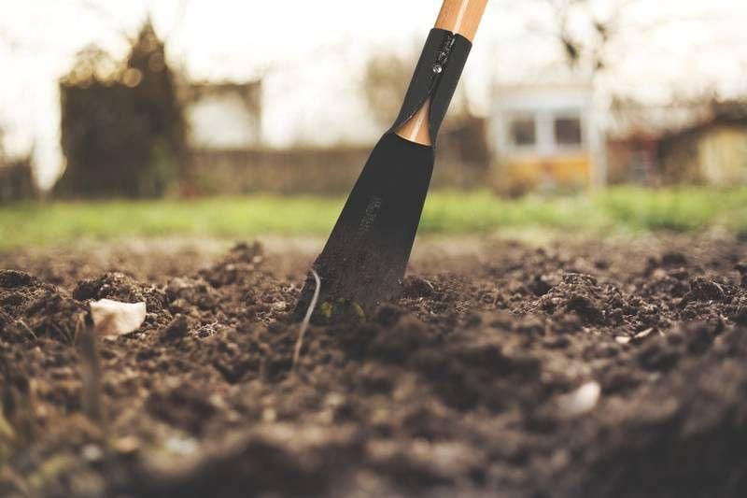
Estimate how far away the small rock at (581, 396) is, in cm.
103.1
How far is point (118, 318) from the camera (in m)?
1.221
